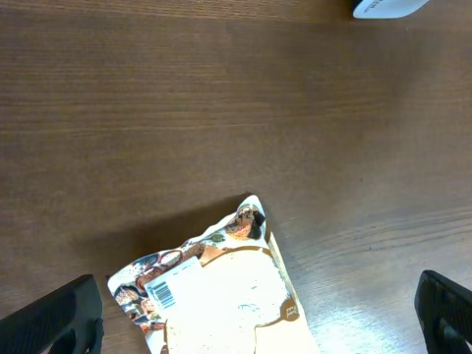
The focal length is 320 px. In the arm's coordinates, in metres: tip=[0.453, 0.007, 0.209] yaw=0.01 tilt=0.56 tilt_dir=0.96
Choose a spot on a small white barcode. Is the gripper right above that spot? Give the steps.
Small white barcode: pixel (162, 293)
Spot straight below the gripper: (180, 210)
Error right in the picture ~ -0.018 m
Error up in the picture ~ -0.068 m
Picture right, in the arm's axes = (cos(yaw), sin(yaw)) = (cos(0.01), sin(0.01)) = (1.000, 0.010)
Picture up, in the arm's axes = (-sin(yaw), cos(yaw)) = (-0.010, 1.000)
Move = error right * picture right + error up * picture up = -0.018 * (1.000, 0.010) + (-0.068) * (-0.010, 1.000) = (-0.017, -0.068) m
Goal = tip + move = (0.453, 0.007) + (-0.017, -0.068) = (0.436, -0.061) m
Length of the move = sqrt((-0.017)**2 + (-0.068)**2) = 0.070 m
Lined up (within 0.02 m)? 0.070 >= 0.02, so no
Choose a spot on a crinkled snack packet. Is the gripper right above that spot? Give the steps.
Crinkled snack packet: pixel (204, 293)
Spot straight below the gripper: (180, 210)
Error right in the picture ~ 0.018 m
Error up in the picture ~ -0.073 m
Picture right, in the arm's axes = (cos(yaw), sin(yaw)) = (cos(0.01), sin(0.01)) = (1.000, 0.010)
Picture up, in the arm's axes = (-sin(yaw), cos(yaw)) = (-0.010, 1.000)
Move = error right * picture right + error up * picture up = 0.018 * (1.000, 0.010) + (-0.073) * (-0.010, 1.000) = (0.019, -0.073) m
Goal = tip + move = (0.453, 0.007) + (0.019, -0.073) = (0.472, -0.066) m
Length of the move = sqrt(0.019**2 + (-0.073)**2) = 0.075 m
Lined up (within 0.02 m)? 0.075 >= 0.02, so no
